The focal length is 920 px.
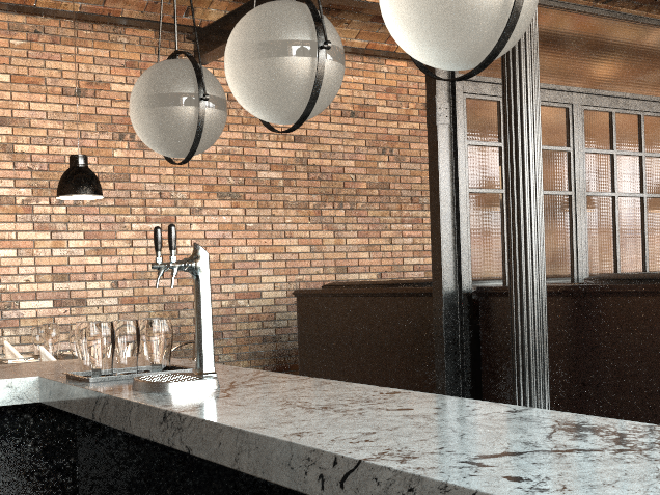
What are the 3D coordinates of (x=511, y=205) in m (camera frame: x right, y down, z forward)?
(0.98, -0.22, 5.01)

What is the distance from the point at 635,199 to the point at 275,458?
5385 mm

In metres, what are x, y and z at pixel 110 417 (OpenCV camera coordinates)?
(-0.68, 0.53, 2.84)

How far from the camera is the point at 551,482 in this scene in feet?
4.84

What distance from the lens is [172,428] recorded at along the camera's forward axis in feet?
7.98

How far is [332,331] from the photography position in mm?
7083

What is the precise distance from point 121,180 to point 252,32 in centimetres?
586

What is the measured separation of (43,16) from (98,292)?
2377 millimetres

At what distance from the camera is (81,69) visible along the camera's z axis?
26.1 feet

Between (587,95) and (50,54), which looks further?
(50,54)

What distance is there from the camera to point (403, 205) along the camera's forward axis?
32.1 ft

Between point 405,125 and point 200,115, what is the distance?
6958 mm

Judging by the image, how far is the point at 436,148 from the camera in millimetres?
5712

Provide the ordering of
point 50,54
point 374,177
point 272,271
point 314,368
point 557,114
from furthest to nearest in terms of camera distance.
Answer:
point 374,177 > point 272,271 > point 50,54 > point 314,368 > point 557,114

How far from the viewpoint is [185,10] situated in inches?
314

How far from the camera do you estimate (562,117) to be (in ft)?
20.9

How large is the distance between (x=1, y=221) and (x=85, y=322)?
452cm

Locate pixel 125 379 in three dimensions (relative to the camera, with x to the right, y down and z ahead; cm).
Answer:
(-74, 47, 328)

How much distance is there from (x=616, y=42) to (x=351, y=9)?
2.69 m

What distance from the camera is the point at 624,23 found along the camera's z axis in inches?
266

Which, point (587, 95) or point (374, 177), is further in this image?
point (374, 177)

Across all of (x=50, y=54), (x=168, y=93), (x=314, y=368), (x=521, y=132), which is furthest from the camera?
(x=50, y=54)
